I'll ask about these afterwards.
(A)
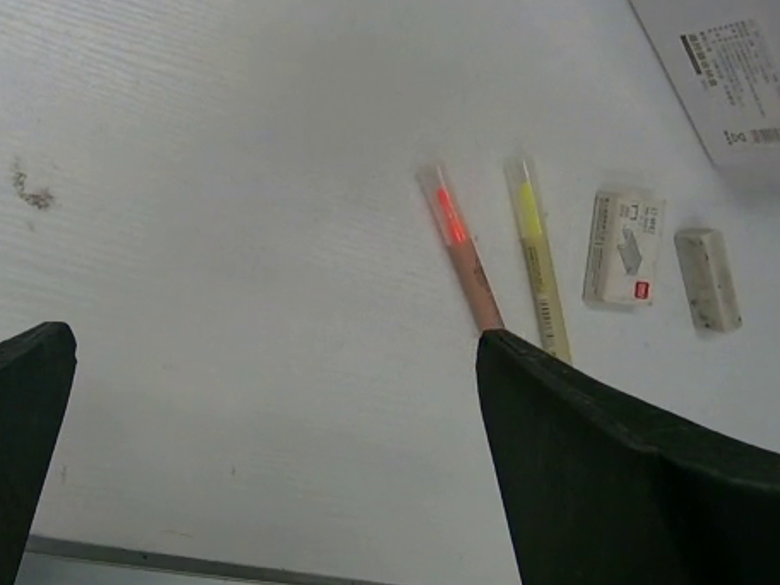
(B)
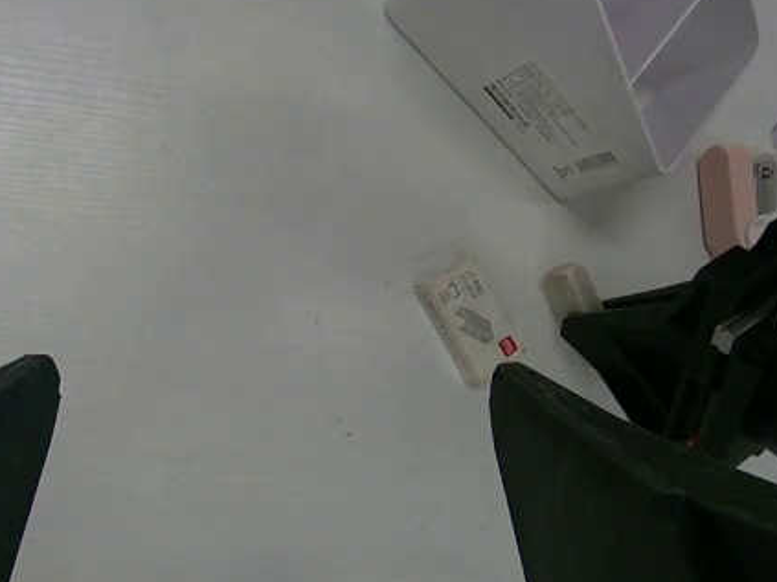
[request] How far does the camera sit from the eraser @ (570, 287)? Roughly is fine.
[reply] 0.35 m
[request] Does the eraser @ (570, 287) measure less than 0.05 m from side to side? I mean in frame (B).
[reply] yes
